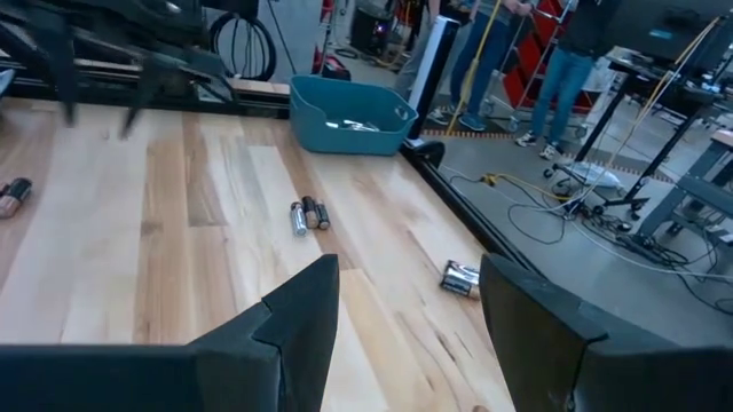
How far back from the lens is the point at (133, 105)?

about 33.3 cm

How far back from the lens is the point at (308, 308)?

about 7.5 cm

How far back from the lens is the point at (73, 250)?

about 32.4 cm

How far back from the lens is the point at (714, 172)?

about 225.4 cm

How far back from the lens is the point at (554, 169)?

about 315.8 cm

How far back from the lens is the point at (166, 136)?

about 51.4 cm

